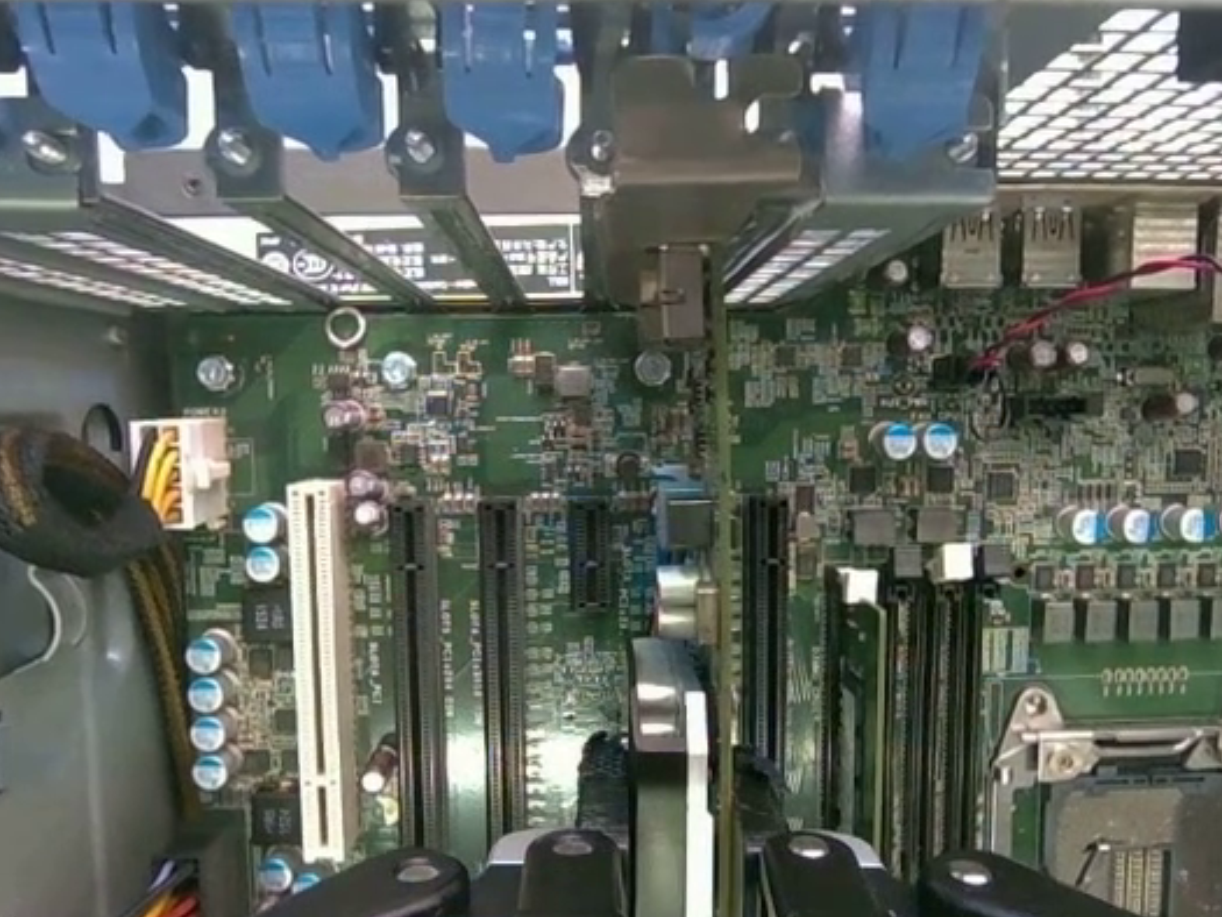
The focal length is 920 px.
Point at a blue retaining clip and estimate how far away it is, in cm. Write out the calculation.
Position in the image: (501, 64)
Edge pixels: (442, 83), (554, 76)
Apparent span = √((554 − 442)² + (83 − 76)²) = 112 px
True span ≈ 1.1 cm
Distance from the camera = focal length × true span ÷ apparent span = 920 × 1.1 ÷ 112 = 9.0 cm
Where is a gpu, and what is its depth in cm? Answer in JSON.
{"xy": [671, 738], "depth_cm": 13.1}
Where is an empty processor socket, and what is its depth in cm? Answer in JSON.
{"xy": [1141, 832], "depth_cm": 22.5}
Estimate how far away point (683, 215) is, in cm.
11.3
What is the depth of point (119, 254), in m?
0.132
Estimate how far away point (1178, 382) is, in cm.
21.8
